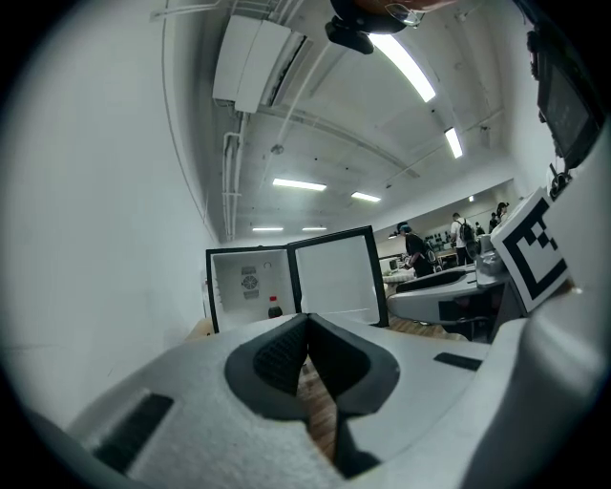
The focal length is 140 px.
How far away from the viewer does the bottle sit? Answer in m. It may not be in the frame, in which case answer 'missing'. -> 0.59
Need depth of the point at [357, 180] from the camera. Answer in m. -> 4.24
What distance separates the point at [245, 172] from the camera? Answer in m. -> 3.28
